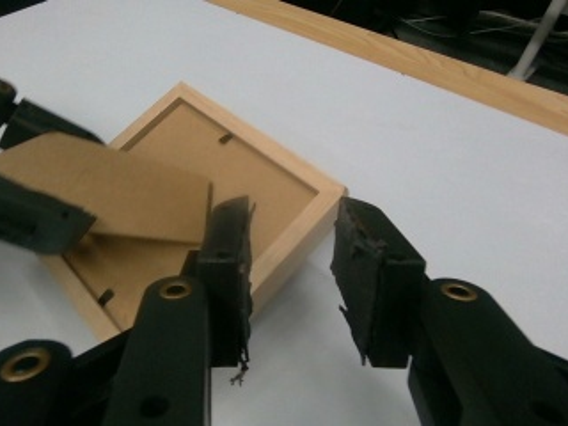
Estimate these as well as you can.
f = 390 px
From where this photo was taken, how far away is pixel (105, 39)? Give it in meters.
Around 0.375 meters.
From where this photo was taken, how far away is pixel (407, 112)? Give it in meters.
Around 0.312 meters.
From where this photo was taken, how far away is pixel (357, 405)? Give it in meters.
Around 0.172 meters.
From where this photo was taken, how far away is pixel (309, 265)? Give it in meters.
Around 0.217 meters.
From where this photo was taken, how far away is pixel (485, 52)? Give it in meters.
Around 1.597 meters.
From where this photo was taken, how far away is pixel (112, 43)? Give it in meters.
Around 0.370 meters.
What distance separates pixel (295, 311) from the camera? Give it in meters.
That's 0.199 meters.
